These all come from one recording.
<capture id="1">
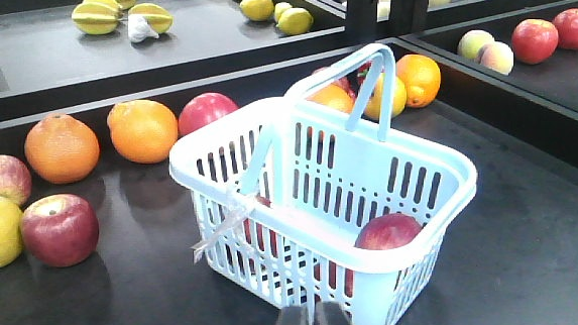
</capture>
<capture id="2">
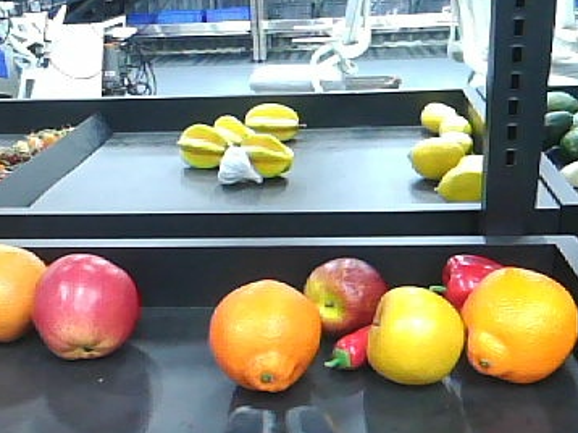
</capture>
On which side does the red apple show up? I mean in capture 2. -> Left.
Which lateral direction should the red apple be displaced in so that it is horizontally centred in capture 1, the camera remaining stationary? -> Left.
